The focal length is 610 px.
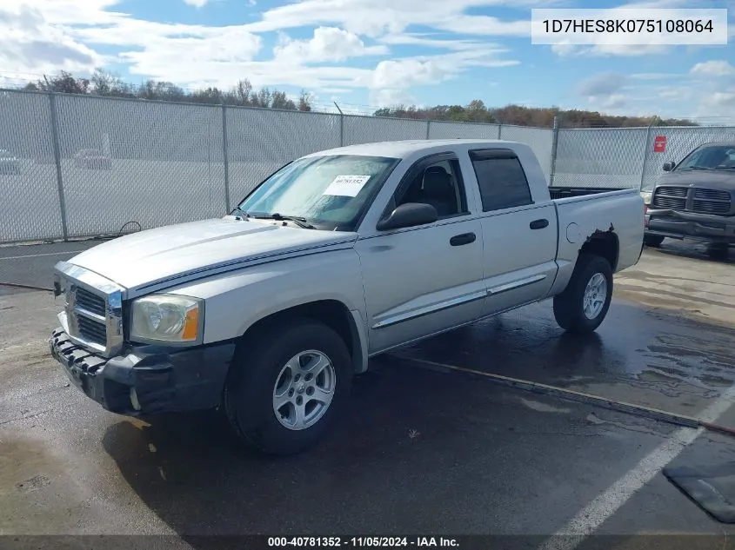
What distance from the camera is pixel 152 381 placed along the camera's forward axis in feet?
10.4

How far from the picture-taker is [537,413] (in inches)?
175

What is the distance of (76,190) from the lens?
36.9 ft

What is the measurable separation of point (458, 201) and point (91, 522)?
3366mm

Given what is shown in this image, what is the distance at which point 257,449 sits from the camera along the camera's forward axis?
3682mm

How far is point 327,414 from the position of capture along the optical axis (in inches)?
154

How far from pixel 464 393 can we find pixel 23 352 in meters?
4.02

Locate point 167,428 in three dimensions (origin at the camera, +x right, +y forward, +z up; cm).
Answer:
(-136, 412, -105)

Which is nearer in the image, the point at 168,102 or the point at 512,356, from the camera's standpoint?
the point at 512,356

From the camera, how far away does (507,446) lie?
13.0 feet

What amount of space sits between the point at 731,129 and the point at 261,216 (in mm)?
15921

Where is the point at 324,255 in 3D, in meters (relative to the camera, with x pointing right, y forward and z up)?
(-0.28, 3.88, 0.12)

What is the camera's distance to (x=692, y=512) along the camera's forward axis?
3.25 metres

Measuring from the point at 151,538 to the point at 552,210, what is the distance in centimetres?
435

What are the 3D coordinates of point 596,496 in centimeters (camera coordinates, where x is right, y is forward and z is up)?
(128, 339, -124)

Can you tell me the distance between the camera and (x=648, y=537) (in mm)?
3037

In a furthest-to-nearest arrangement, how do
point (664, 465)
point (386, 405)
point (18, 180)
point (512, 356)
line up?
point (18, 180) → point (512, 356) → point (386, 405) → point (664, 465)

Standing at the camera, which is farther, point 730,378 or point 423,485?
point 730,378

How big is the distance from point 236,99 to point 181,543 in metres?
12.9

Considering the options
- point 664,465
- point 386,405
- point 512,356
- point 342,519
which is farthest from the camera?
point 512,356

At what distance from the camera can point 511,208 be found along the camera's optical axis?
5266 millimetres

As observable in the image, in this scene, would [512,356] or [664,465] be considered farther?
[512,356]

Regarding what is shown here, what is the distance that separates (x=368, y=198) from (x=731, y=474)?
112 inches
